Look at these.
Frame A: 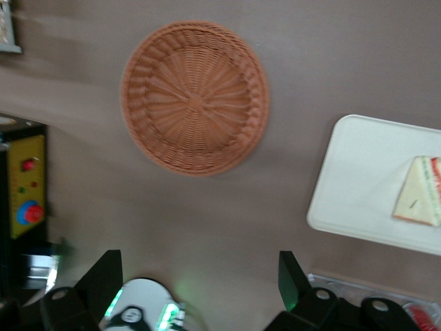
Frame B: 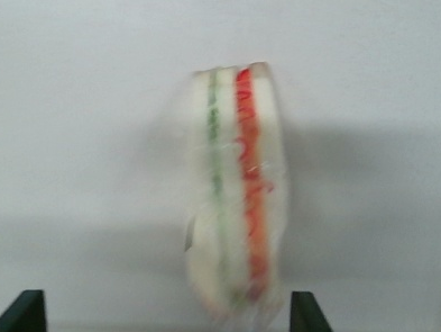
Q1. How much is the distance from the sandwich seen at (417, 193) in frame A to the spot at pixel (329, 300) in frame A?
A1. ~23.5 inches.

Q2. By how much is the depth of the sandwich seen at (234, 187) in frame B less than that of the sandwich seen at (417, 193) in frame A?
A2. 12.0 inches.

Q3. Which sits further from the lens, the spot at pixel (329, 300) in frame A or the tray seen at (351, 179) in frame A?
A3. The tray seen at (351, 179) in frame A.

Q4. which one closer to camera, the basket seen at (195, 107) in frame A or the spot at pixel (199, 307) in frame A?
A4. The basket seen at (195, 107) in frame A.

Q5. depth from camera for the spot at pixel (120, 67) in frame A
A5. ~22.2 inches.

